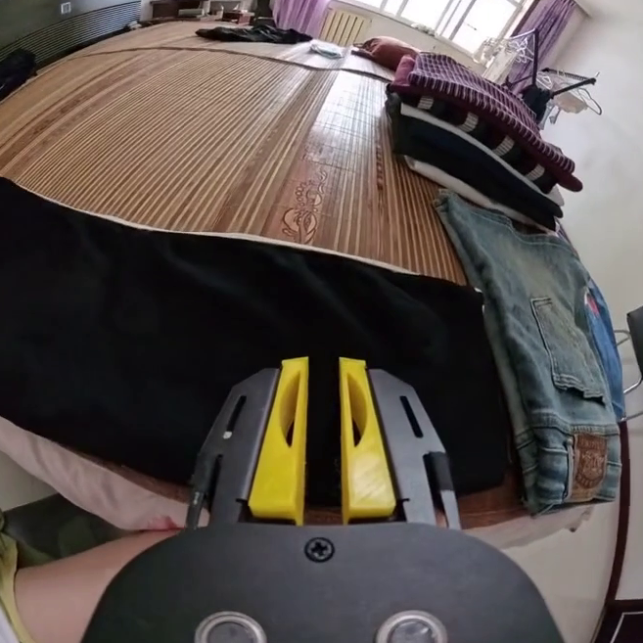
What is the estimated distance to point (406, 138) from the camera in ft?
1.40

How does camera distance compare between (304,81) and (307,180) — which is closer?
(307,180)

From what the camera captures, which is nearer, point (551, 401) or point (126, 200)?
point (551, 401)

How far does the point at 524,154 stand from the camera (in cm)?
39.5

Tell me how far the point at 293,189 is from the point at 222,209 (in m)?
0.10

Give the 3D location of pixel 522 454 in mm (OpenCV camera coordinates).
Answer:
(210, 137, 222)

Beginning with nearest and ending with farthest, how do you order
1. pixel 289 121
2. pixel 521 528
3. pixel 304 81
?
1. pixel 521 528
2. pixel 289 121
3. pixel 304 81

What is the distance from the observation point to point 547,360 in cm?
26.0

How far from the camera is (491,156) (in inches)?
16.82

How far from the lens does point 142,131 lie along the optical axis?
0.37m

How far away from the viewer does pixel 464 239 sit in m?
0.35

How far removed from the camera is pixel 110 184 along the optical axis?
11.75 inches

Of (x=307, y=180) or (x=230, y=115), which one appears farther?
(x=230, y=115)

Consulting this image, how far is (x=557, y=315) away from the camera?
344 mm

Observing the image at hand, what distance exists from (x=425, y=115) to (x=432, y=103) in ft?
0.10

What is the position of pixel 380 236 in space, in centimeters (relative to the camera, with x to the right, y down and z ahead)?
(7.3, -10.6, 33.1)

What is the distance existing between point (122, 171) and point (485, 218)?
0.58 metres

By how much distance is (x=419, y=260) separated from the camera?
0.33m

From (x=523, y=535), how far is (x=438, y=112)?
2.100ft

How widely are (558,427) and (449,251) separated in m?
0.27

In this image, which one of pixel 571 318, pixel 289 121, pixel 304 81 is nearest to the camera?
pixel 571 318

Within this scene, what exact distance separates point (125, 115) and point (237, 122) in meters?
0.25

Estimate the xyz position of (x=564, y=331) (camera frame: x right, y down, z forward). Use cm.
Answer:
(37.4, 1.3, 32.8)
